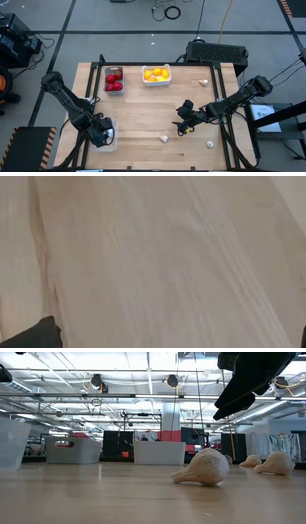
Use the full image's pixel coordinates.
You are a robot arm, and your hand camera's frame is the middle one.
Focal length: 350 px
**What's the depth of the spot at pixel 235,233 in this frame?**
roughly 26.1 centimeters

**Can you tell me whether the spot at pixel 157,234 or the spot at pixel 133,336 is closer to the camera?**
the spot at pixel 133,336

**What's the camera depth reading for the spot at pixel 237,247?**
roughly 25.5 centimeters

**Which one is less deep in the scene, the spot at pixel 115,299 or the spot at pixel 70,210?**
the spot at pixel 115,299

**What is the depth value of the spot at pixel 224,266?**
roughly 24.9 centimeters

